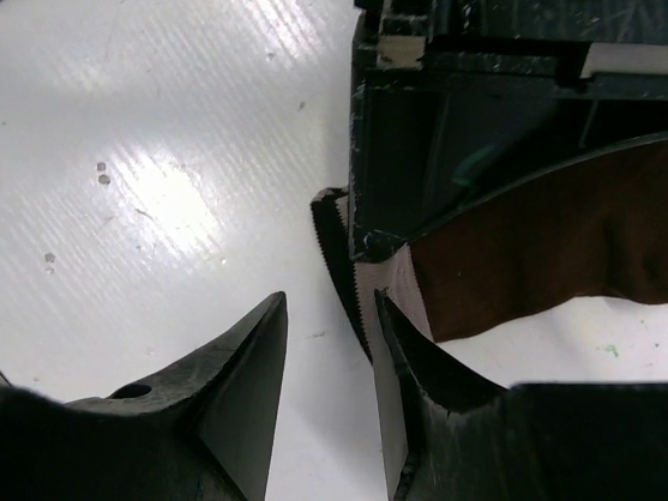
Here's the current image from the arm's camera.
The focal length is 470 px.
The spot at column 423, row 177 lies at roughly fifteen centimetres from the camera.
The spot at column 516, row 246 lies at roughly nineteen centimetres from the camera.
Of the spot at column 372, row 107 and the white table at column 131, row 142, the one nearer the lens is the spot at column 372, row 107.
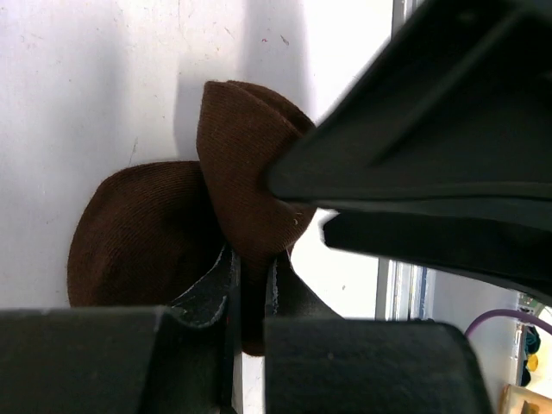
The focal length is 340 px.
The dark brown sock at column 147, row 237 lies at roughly twelve centimetres from the camera.
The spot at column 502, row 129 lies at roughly eight centimetres from the camera.
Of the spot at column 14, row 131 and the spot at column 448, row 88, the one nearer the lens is the spot at column 448, row 88.
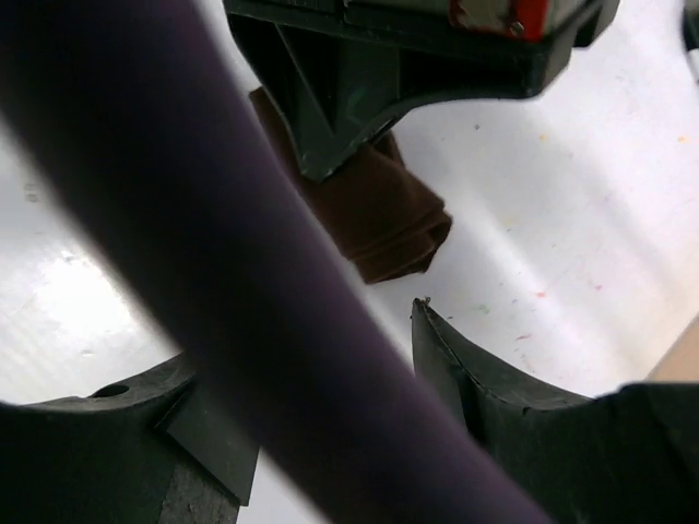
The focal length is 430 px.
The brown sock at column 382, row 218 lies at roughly nineteen centimetres from the camera.
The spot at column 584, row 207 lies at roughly twenty-six centimetres from the camera.
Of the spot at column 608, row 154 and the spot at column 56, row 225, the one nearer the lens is the spot at column 56, row 225.
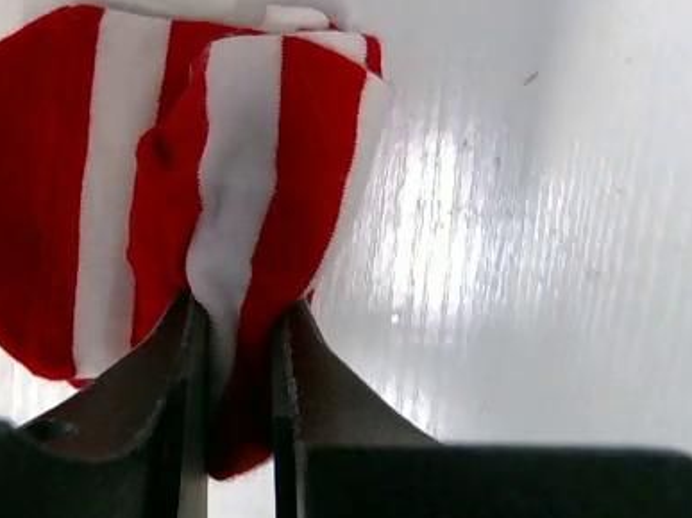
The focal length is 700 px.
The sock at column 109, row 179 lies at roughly fourteen centimetres from the camera.
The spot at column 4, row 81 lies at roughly thirteen centimetres from the camera.
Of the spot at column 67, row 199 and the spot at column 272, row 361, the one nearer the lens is the spot at column 272, row 361.
